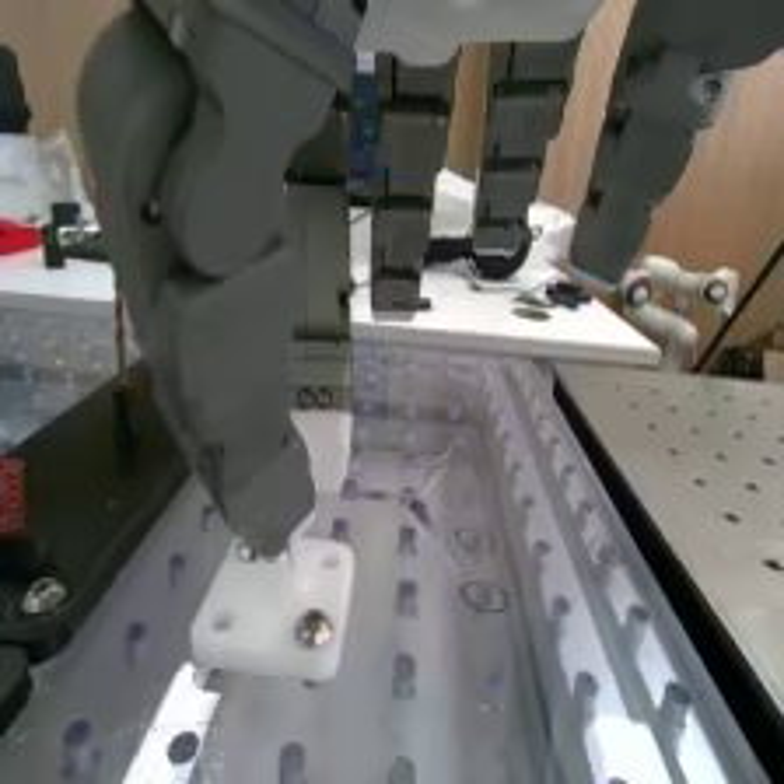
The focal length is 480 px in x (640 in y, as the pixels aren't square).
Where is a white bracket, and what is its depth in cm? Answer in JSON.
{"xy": [281, 614], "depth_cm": 13.2}
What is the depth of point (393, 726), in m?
0.117
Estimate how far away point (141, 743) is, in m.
0.108
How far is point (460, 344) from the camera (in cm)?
63.9
